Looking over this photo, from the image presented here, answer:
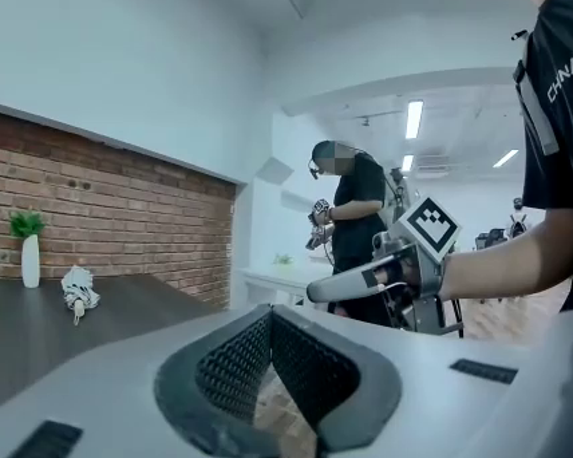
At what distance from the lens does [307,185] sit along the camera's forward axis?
2.67 meters

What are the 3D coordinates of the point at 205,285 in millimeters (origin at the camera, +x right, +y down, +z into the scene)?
(-585, 425, 1396)

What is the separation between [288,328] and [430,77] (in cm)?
180.8

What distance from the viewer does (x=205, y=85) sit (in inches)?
44.32

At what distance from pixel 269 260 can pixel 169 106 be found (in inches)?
54.50

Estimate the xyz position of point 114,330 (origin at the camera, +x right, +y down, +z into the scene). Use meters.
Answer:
(-0.470, 0.296, 0.428)

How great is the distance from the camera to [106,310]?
0.51 meters

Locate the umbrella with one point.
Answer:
(80,291)

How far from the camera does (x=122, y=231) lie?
0.87m

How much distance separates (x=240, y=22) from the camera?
1.35 metres

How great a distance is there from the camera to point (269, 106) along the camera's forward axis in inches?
60.94

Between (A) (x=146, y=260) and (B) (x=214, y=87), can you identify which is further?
(B) (x=214, y=87)

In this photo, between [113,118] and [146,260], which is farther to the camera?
[146,260]

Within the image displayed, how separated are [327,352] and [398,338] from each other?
3.0cm

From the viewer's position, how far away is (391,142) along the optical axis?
4008mm

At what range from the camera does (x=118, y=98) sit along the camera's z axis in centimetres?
66.6

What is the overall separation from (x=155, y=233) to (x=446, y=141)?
560.0cm
